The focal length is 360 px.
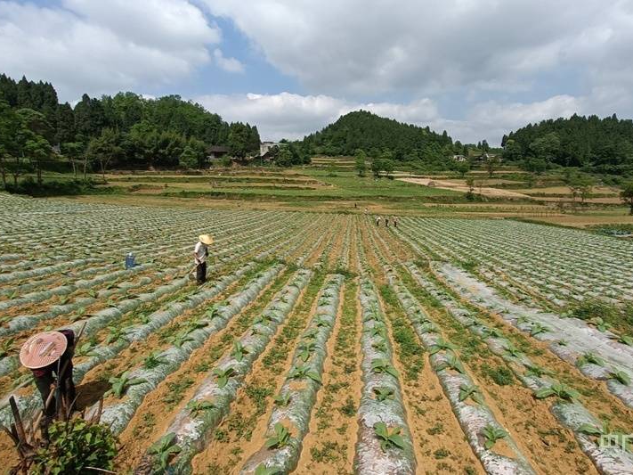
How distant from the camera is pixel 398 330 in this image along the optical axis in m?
10.6

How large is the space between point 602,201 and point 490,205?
26901 millimetres

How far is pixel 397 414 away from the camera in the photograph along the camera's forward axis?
20.4ft

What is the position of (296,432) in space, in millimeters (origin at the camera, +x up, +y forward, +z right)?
(-3132, 5792, -306)

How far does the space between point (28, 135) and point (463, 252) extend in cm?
6299

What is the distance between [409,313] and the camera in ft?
39.1

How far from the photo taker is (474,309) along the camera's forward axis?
1241cm

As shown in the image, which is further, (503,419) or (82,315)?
(82,315)

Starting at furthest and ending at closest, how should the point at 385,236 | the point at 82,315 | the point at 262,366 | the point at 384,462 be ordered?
1. the point at 385,236
2. the point at 82,315
3. the point at 262,366
4. the point at 384,462

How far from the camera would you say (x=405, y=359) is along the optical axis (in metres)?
8.61

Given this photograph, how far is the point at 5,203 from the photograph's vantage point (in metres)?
36.2

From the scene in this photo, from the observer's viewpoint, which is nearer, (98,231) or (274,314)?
(274,314)

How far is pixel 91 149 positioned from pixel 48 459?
295 feet

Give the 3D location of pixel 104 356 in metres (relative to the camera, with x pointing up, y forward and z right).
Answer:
(-2.56, 7.97, -4.55)

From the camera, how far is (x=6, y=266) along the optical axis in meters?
13.6

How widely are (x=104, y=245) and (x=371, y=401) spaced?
1758 centimetres

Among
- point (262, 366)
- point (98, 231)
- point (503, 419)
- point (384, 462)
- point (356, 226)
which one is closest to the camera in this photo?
point (384, 462)

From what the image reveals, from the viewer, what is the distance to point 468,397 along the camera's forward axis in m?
6.59

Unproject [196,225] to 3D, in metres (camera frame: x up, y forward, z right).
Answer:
(0.97, 31.05, -10.16)

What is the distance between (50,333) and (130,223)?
2620cm

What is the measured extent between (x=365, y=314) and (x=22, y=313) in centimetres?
950

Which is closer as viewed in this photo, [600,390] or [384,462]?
[384,462]

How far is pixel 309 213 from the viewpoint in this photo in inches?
2050
